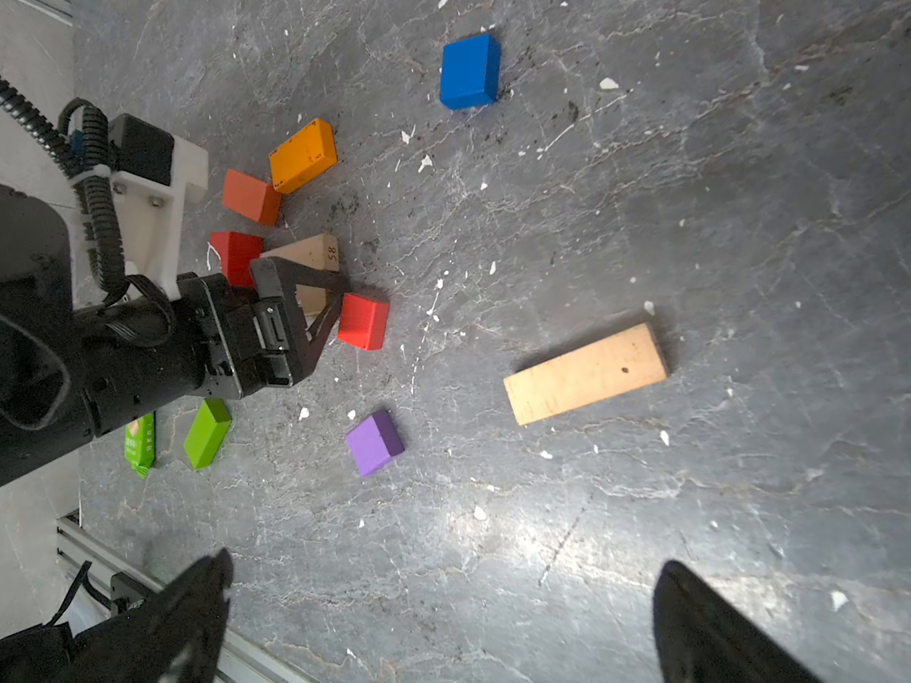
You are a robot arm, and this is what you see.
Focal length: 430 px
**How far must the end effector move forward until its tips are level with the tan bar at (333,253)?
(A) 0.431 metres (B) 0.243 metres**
B

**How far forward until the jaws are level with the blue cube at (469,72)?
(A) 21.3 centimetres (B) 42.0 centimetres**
A

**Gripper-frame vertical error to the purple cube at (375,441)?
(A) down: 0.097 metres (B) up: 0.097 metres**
A

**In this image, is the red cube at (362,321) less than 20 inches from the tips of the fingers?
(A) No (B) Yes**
B

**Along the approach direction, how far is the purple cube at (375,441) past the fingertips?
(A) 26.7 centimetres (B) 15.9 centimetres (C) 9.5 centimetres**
B

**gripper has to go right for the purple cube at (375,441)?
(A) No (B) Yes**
A

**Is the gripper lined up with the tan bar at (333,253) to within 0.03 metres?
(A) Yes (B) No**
B

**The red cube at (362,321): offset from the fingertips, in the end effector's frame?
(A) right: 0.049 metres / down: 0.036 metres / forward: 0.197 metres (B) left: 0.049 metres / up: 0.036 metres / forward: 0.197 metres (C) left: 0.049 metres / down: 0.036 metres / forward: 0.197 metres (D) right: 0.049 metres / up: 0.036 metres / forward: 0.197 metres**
C

